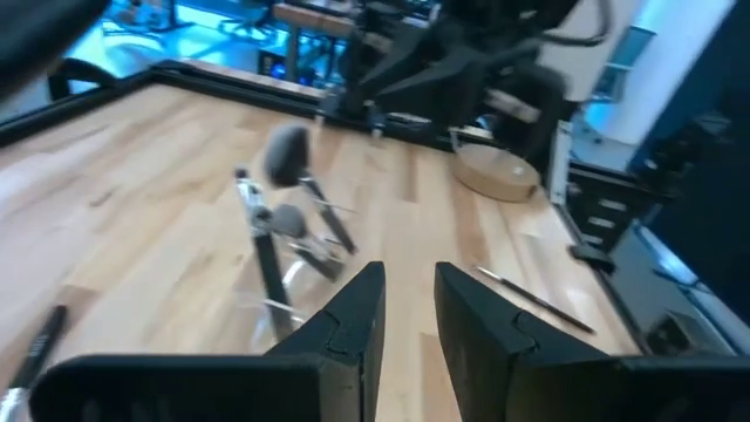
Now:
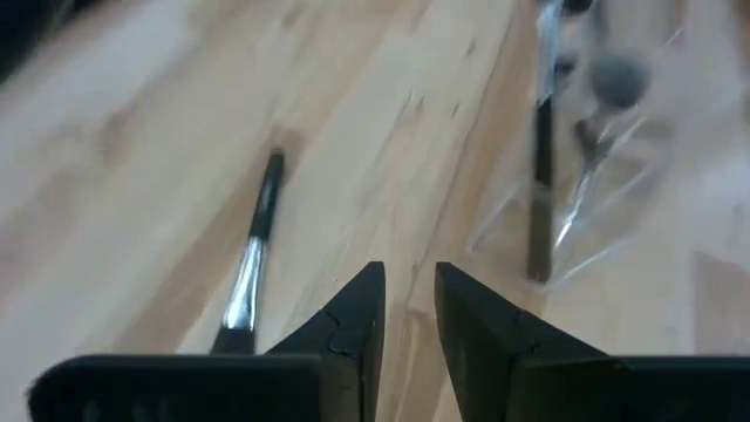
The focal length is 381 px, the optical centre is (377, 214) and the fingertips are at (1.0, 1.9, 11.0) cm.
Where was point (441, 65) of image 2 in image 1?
[230, 228]
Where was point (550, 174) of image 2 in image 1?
[284, 295]
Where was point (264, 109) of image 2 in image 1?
[56, 274]
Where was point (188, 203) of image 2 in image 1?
out of view
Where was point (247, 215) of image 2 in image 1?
[12, 369]
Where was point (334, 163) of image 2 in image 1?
[121, 310]
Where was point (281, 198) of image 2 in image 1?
[58, 344]
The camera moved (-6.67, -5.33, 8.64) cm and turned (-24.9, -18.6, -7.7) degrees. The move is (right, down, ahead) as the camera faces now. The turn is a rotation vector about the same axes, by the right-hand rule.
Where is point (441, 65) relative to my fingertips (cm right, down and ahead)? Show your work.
In image 1: (230, 228)
Lens distortion: small
Without the rotation = (230, 228) rotated by (24.9, 18.6, 7.7) degrees = (366, 45)
Disparity in x = 366 − 441 = -75 px
Pixels from centre = 366 − 377 = -11 px
Depth = (focal length × move right − pixels from centre × move ahead) / disparity = (381 × (-6.67) − (-11) × 8.64) / (-75) = (-2541.27 − (-95.04)) / (-75) = -2446.23 / (-75) = 32.6 cm
Right of the camera = (x − centre x) × depth / focal length = (441 − 377) × 32.6 / 381 = 5.5 cm
Down from the camera = (y − centre y) × depth / focal length = (65 − 214) × 32.6 / 381 = -12.7 cm
Offset = (right, down, depth) − fingertips = (5.5, -12.7, 32.6) − (1.0, 1.9, 11.0) = (4.5, -14.6, 21.6) cm
Between the fingers? no
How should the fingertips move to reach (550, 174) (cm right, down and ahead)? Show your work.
In image 1: (284, 295)
Lens distortion: small
Without the rotation = (284, 295) rotated by (24.9, 18.6, 7.7) degrees = (412, 121)
Disparity in x = 412 − 550 = -138 px
Pixels from centre = 412 − 377 = 35 px
Depth = (focal length × move right − pixels from centre × move ahead) / disparity = (381 × (-6.67) − 35 × 8.64) / (-138) = (-2541.27 − 302.4) / (-138) = -2843.67 / (-138) = 20.6 cm
Right of the camera = (x − centre x) × depth / focal length = (550 − 377) × 20.6 / 381 = 9.4 cm
Down from the camera = (y − centre y) × depth / focal length = (174 − 214) × 20.6 / 381 = -2.2 cm
Offset = (right, down, depth) − fingertips = (9.4, -2.2, 20.6) − (1.0, 1.9, 11.0) = (8.4, -4.1, 9.6) cm
Between the fingers? no
